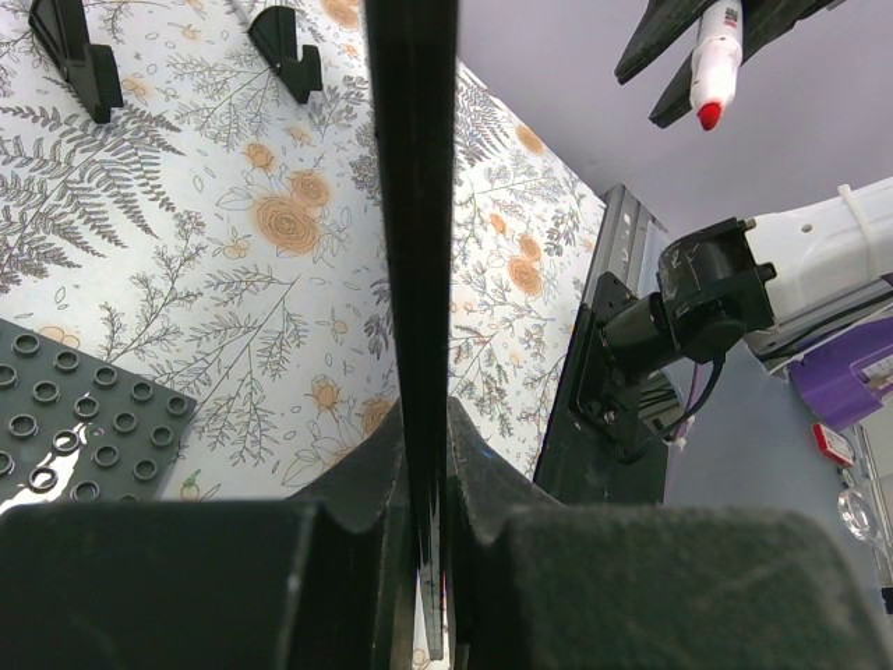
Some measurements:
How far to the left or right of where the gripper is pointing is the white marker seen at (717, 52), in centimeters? 5.9 cm right, roughly.
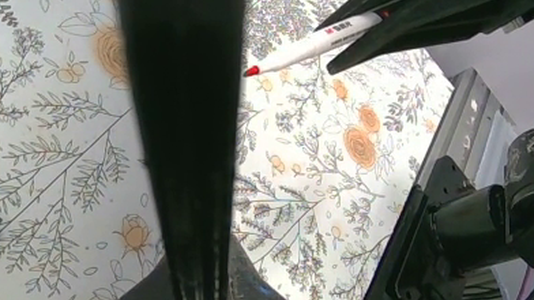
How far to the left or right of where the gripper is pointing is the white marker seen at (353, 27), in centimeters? 6.2 cm right, roughly.
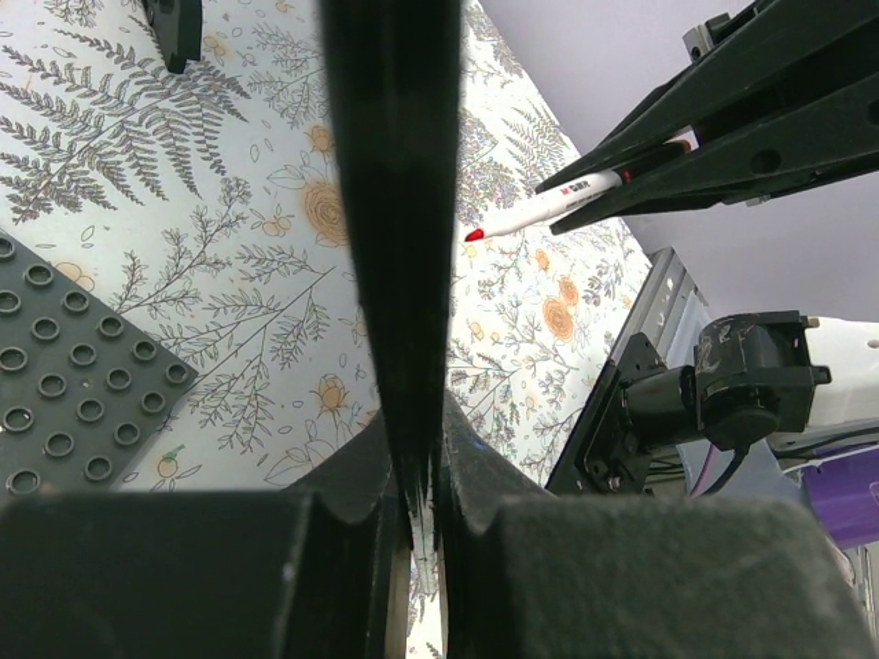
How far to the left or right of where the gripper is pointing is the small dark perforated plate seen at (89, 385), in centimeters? 13.3 cm left, roughly.
